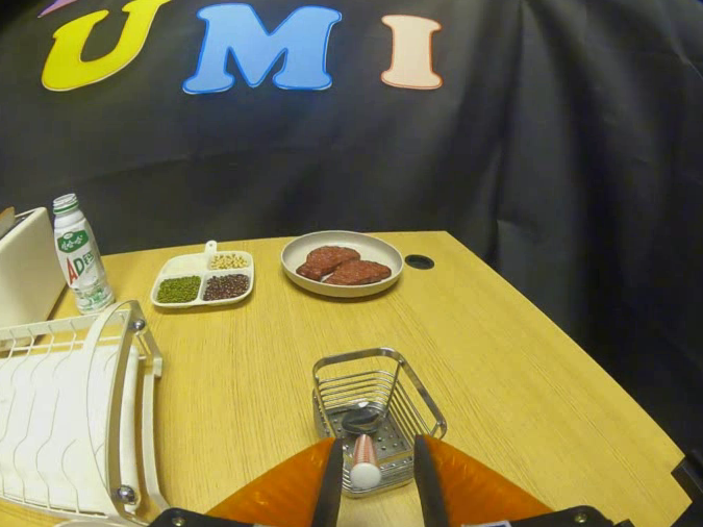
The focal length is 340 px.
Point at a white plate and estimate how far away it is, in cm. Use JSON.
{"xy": [373, 250], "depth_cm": 56.5}
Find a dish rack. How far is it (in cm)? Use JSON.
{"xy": [373, 401], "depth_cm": 29.3}
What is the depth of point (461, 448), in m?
0.276
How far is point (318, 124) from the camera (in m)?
0.648
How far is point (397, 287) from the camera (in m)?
0.505
